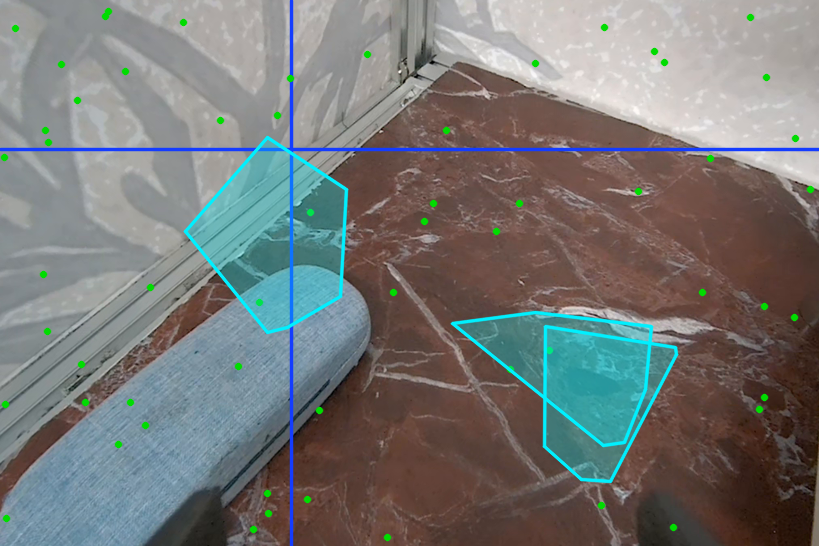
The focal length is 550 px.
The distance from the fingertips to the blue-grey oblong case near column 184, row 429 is 0.155m.
